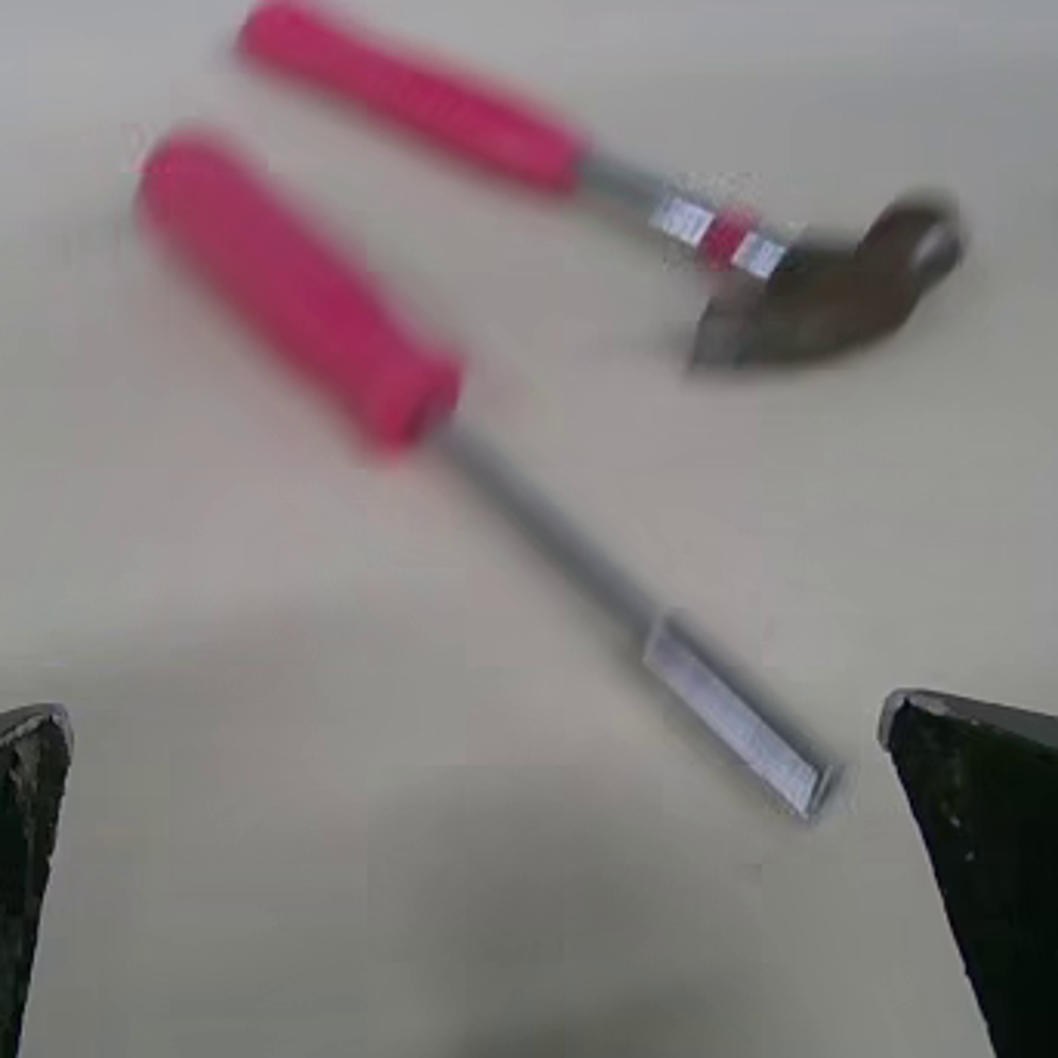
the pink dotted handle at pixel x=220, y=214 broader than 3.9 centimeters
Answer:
No
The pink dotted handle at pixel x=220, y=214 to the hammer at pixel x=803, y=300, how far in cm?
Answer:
10.6 centimeters
